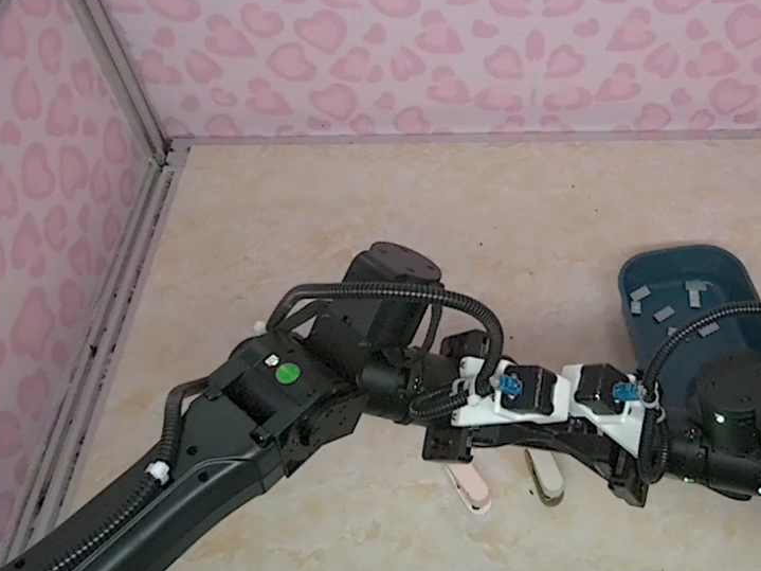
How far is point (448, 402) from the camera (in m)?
0.604
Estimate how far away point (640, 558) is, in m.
0.839
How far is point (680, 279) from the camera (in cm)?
106.6
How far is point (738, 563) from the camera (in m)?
0.838
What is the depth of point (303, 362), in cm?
52.5
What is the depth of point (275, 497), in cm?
88.6
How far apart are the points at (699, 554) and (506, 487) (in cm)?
21.6
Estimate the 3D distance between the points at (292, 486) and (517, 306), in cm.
35.0
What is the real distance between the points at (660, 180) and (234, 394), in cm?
81.4
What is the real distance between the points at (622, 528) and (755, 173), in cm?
58.4
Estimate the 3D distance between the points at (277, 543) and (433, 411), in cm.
37.6
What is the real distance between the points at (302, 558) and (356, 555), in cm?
5.7
